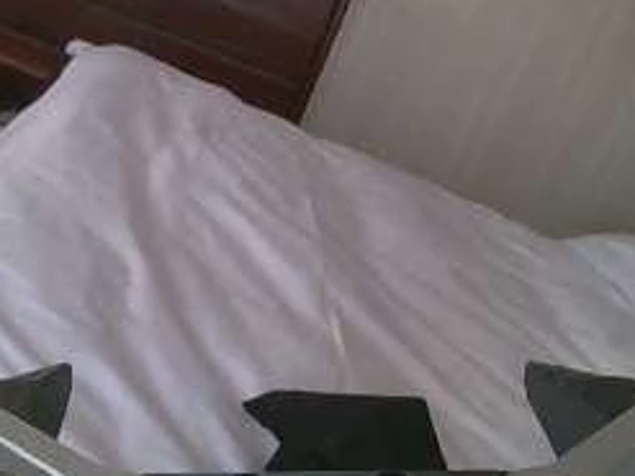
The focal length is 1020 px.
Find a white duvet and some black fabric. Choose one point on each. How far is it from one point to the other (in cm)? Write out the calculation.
White duvet: pixel (152, 235), depth: about 103.9 cm
Black fabric: pixel (325, 428), depth: about 73.4 cm
Difference across the image: about 19.1 cm
Depth difference = 103.9 - 73.4 = 30.5 cm
Straight-line distance = sqrt(difference across the image^2 + depth difference^2) = sqrt(19.1^2 + 30.5^2) = 36.0 cm
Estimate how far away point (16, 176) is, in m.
1.095
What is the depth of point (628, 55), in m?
3.789
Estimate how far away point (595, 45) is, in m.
3.779
